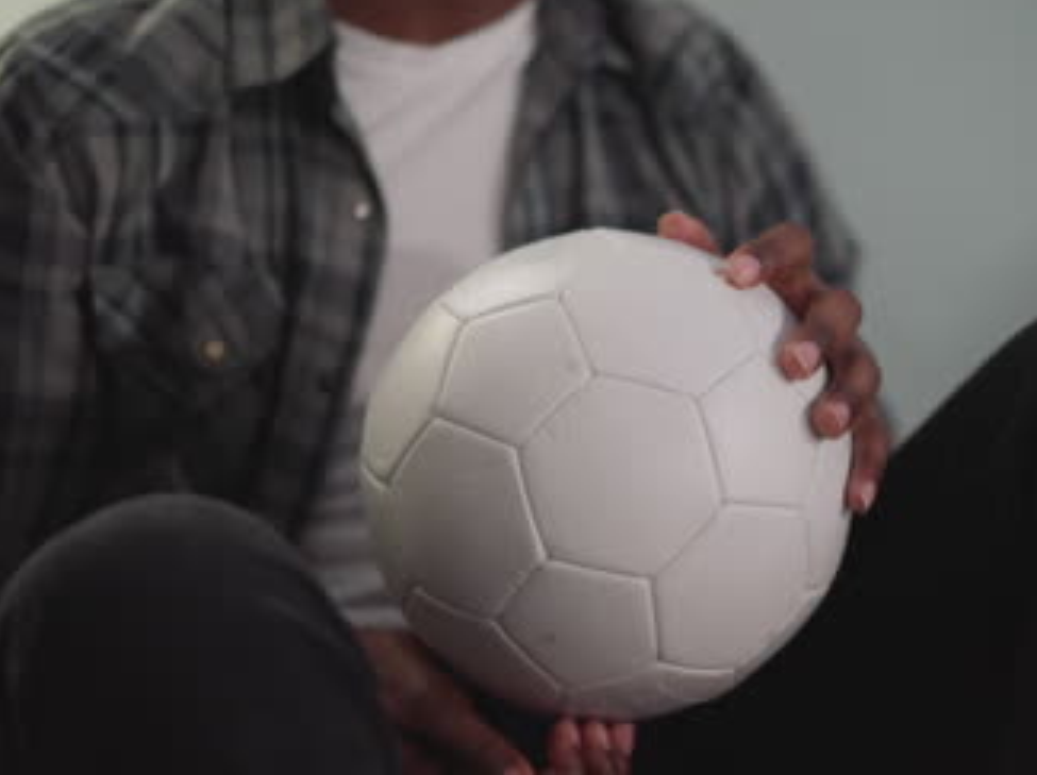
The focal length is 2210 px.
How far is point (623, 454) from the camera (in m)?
0.91
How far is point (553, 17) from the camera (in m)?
1.37
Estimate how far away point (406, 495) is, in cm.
94.1
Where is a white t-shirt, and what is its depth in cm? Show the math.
Pixel: (429, 234)
Edge pixels: (339, 604), (461, 36)
Apparent span = sqrt((461 - 339)^2 + (604 - 36)^2) = 581 px
Actual span ≈ 34.3 cm
Distance from the camera = focal length * actual span / apparent span = 2210 * 34.3 / 581 = 130.5 cm
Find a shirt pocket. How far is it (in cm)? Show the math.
Pixel: (186, 358)
Edge pixels: (177, 259), (199, 473)
Apparent span = sqrt((199 - 177)^2 + (473 - 259)^2) = 215 px
Actual span ≈ 12.0 cm
Distance from the camera = focal length * actual span / apparent span = 2210 * 12.0 / 215 = 123.3 cm
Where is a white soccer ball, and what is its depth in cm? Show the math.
Pixel: (604, 479)
Edge pixels: (483, 269), (725, 690)
Apparent span = sqrt((725 - 483)^2 + (690 - 269)^2) = 486 px
Actual span ≈ 20.3 cm
Distance from the camera = focal length * actual span / apparent span = 2210 * 20.3 / 486 = 92.3 cm
